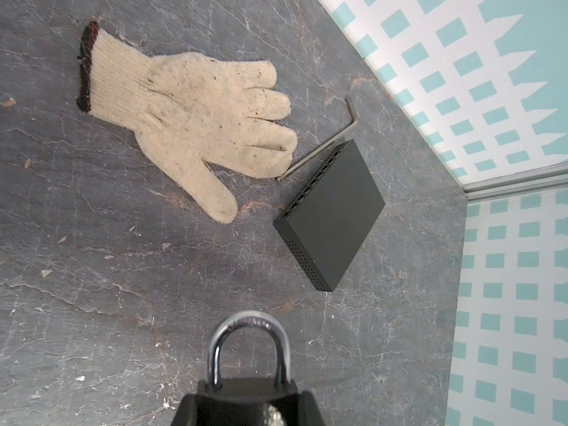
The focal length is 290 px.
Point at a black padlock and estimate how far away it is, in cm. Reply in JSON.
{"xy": [247, 408], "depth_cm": 7.5}
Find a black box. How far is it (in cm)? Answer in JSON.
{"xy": [324, 223], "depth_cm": 32.8}
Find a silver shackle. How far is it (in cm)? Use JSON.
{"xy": [264, 324], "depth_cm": 9.6}
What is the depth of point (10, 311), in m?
0.191
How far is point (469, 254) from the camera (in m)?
0.628
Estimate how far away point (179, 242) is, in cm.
26.0
